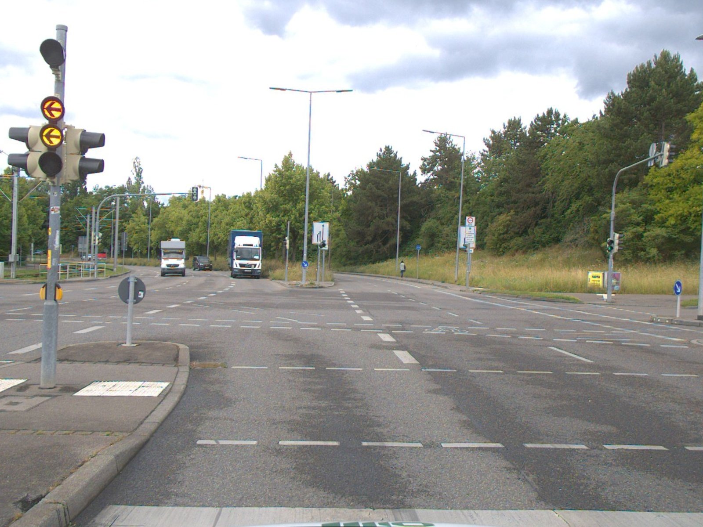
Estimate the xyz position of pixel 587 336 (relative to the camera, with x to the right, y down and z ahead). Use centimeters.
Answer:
(515, 151, 1561)

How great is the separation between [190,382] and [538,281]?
35.0m

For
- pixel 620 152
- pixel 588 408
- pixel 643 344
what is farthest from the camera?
pixel 620 152

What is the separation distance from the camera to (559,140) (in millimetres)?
67342

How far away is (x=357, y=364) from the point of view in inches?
413

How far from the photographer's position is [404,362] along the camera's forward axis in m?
10.8

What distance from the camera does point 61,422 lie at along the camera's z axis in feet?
20.9

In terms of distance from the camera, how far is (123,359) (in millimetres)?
10176

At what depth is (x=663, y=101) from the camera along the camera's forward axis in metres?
51.5

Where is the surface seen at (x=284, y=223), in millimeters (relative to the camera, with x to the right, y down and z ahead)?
(-5713, -3238, 60789)

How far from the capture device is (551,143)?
6261 cm

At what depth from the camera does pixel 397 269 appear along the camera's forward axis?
7950 centimetres

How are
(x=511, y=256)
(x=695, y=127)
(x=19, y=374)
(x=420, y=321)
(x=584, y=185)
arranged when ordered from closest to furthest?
(x=19, y=374) → (x=420, y=321) → (x=695, y=127) → (x=584, y=185) → (x=511, y=256)

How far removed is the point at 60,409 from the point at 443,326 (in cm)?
1183

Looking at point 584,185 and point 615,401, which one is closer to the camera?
point 615,401

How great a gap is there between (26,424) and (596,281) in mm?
36083

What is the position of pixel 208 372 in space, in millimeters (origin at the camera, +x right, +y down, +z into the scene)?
(-1964, 1431, 9739)

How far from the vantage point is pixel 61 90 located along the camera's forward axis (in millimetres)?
7814

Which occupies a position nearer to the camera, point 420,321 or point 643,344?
point 643,344

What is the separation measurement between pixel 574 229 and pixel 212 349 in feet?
189

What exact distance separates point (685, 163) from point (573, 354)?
42.1 m

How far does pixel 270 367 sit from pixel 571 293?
30.5 meters

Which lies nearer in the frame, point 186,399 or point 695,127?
point 186,399
